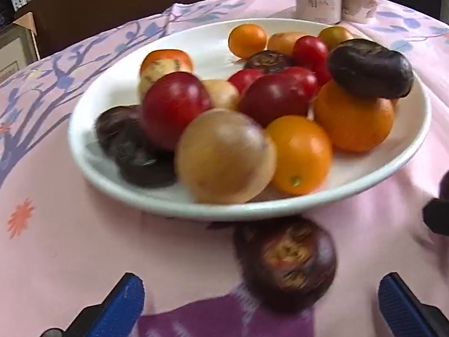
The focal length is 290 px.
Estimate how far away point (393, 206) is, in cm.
15.0
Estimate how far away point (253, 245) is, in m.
0.12
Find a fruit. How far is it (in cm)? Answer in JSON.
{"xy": [223, 155], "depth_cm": 10.2}
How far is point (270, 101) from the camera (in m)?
0.15
